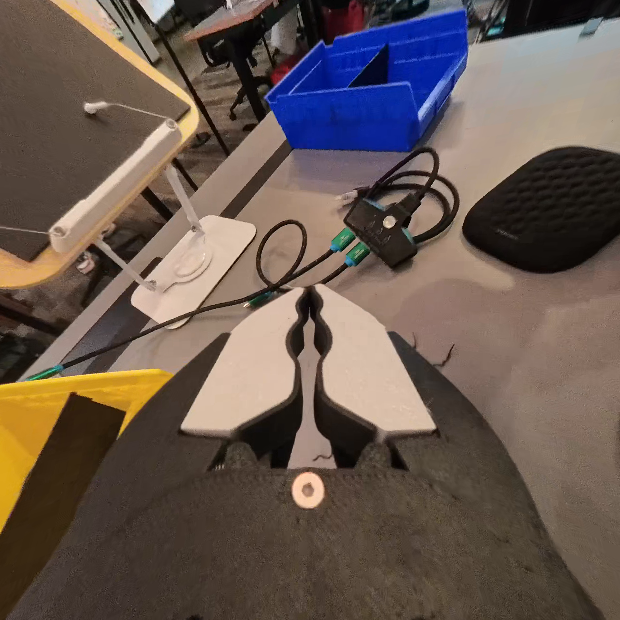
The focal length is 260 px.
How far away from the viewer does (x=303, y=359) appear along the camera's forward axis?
1.008ft

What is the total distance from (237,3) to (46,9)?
2.517 m

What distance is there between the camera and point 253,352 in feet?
0.281

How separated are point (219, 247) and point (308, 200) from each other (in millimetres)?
180

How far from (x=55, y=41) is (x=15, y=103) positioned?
0.105 m

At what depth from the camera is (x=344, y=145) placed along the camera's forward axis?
19.36 inches

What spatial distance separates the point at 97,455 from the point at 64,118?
15.37 inches

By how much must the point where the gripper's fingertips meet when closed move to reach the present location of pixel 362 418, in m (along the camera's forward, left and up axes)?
(-0.077, -0.013, -0.038)

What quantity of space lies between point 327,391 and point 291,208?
0.439 metres

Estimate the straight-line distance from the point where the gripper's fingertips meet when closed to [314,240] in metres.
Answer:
0.277

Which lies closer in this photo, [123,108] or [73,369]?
[123,108]

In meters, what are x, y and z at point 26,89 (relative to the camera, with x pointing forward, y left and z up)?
(0.294, 0.321, 0.249)

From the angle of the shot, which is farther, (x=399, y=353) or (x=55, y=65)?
(x=55, y=65)

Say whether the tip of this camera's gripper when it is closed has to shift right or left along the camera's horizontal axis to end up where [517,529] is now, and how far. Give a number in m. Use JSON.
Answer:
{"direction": "right", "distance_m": 0.037}

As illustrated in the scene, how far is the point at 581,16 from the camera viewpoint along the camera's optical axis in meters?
1.689

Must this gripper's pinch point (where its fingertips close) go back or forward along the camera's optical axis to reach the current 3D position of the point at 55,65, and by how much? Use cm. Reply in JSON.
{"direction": "forward", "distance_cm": 16.8}

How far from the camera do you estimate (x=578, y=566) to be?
0.170m

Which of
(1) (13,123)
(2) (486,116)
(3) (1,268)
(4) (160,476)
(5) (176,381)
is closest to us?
(4) (160,476)

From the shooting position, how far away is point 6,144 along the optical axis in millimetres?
275

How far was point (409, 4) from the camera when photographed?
2595 millimetres

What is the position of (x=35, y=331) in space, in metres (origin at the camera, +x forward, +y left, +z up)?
(1.877, 1.980, -0.155)

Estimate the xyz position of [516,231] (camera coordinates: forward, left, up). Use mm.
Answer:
(282, -225, 85)

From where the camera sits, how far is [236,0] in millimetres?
1963

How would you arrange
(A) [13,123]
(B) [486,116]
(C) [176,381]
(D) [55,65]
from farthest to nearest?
(B) [486,116], (D) [55,65], (A) [13,123], (C) [176,381]

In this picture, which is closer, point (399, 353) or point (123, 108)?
point (399, 353)

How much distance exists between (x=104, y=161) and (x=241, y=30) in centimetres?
238.6

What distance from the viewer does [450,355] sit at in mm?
260
